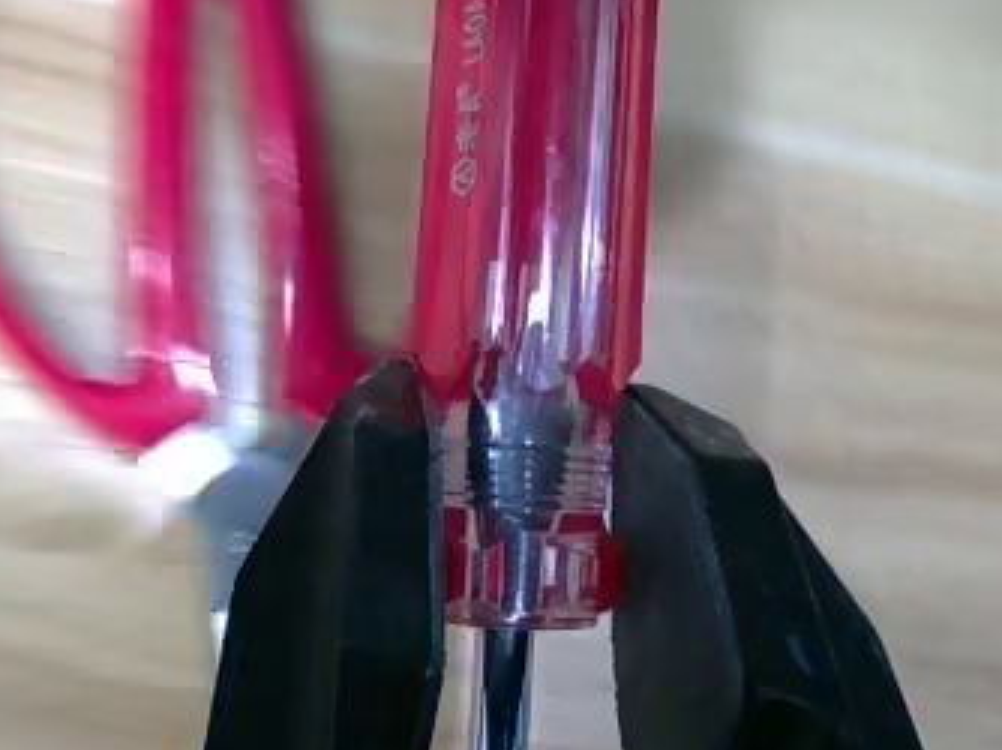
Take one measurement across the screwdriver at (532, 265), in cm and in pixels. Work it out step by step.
Real span ≈ 2.5 cm
Opposite edges: (419, 259), (643, 271)
Apparent span = √((643 - 419)² + (271 - 259)²) = 224 px
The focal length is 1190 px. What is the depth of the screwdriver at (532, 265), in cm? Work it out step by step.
Depth = focal length · real span / apparent span = 1190 · 2.5 / 224 = 13.3 cm
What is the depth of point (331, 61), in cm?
18.4
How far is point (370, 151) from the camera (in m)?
0.182
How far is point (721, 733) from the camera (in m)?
0.085
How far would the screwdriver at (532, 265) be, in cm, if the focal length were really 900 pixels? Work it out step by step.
Depth = focal length · real span / apparent span = 900 · 2.5 / 224 = 10.0 cm
